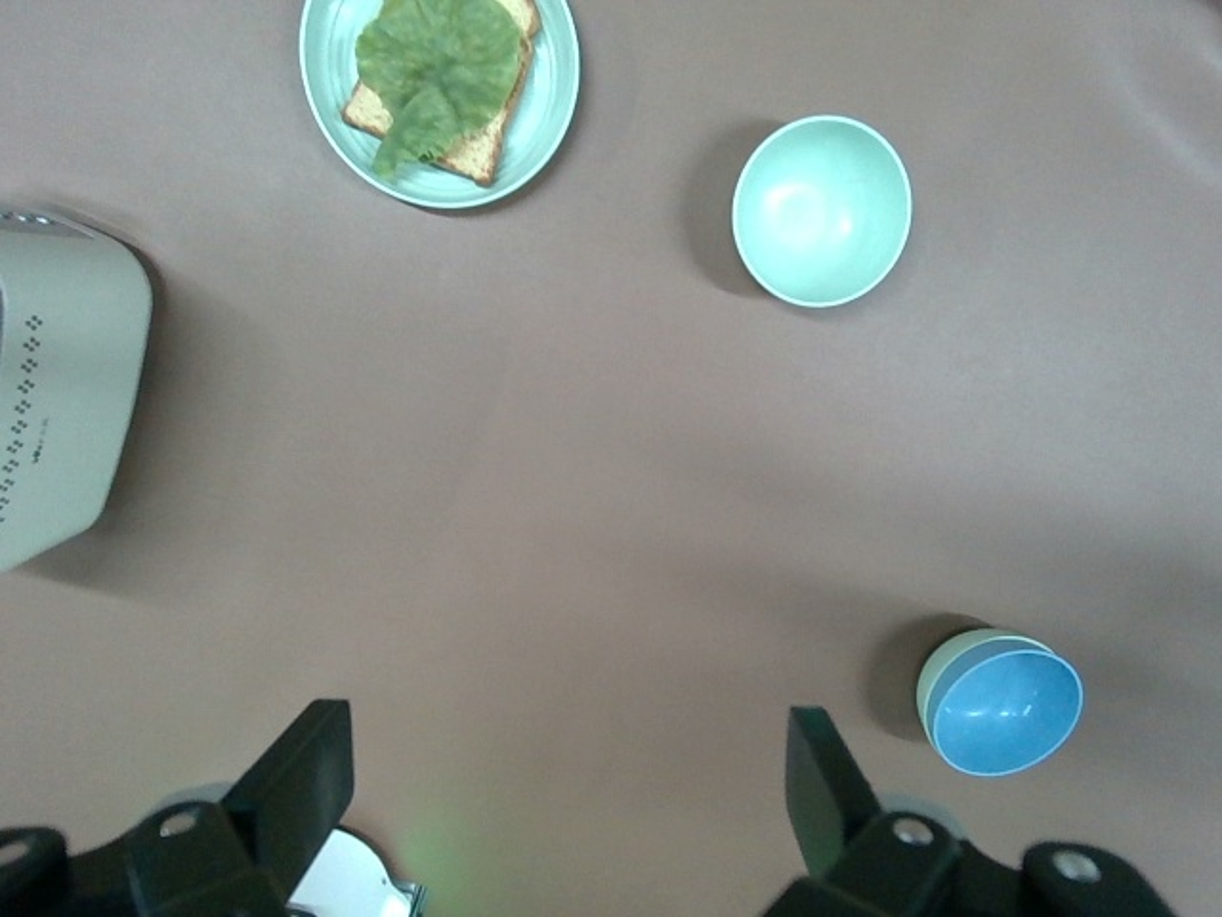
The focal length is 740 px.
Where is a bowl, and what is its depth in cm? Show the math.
Pixel: (821, 214)
Edge pixels: (755, 278), (889, 144)
Size in the image = √((889 − 755)² + (278 − 144)²) = 190 px
Physical size ≈ 13.7 cm
Depth = focal length × physical size / size in the image = 740 × 13.7 / 190 = 53.4 cm
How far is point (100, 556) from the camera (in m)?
0.623
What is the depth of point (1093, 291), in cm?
62.6
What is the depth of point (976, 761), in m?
0.663
